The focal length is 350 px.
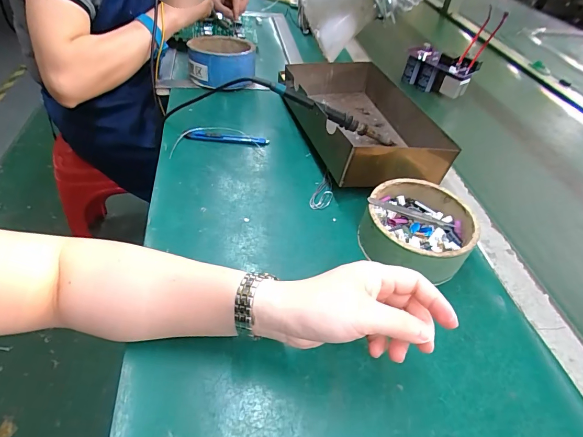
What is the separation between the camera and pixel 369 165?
1.510 ft

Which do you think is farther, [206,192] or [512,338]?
[206,192]

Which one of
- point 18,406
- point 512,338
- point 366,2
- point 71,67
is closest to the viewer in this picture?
point 512,338

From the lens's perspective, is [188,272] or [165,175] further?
[165,175]

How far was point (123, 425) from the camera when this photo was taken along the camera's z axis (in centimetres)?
26.8

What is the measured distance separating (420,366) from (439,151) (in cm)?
27.3

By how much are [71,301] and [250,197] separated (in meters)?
0.23

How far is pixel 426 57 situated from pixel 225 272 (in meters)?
0.67

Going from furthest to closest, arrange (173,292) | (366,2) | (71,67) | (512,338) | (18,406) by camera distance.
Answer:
(18,406), (366,2), (71,67), (512,338), (173,292)

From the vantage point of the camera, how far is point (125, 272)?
29.3cm

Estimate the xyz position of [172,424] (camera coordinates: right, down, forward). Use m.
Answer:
(-0.092, 0.159, 0.273)

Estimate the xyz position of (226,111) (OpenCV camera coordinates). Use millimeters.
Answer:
(-114, -190, 627)

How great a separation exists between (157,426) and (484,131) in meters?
0.66

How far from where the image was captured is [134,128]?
2.803 feet

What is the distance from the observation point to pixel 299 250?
0.41m

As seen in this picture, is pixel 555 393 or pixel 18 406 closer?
pixel 555 393

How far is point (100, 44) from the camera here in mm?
583

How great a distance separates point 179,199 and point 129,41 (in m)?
0.36

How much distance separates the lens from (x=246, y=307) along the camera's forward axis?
0.27m

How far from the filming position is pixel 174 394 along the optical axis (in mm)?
290

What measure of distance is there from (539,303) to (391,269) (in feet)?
0.73

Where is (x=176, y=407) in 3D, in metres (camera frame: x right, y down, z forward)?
(-0.091, 0.151, 0.283)

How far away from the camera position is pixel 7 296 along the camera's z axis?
266 mm
